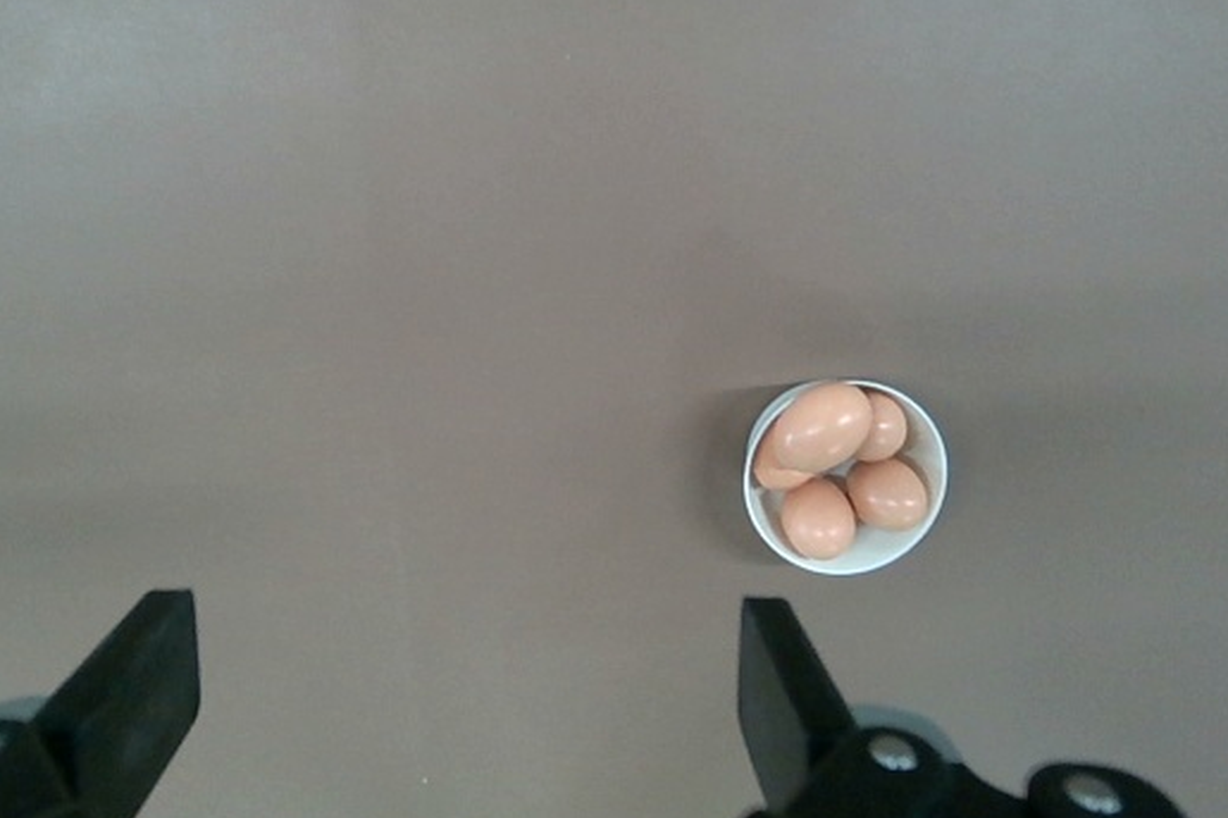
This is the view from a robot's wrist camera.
<question>Tell me the width of the egg at column 890, row 497 in the real world. Give it in inches.</question>
<answer>1.7</answer>
<question>How far does the camera sit from the bowl, in inches?</question>
<answer>21.6</answer>
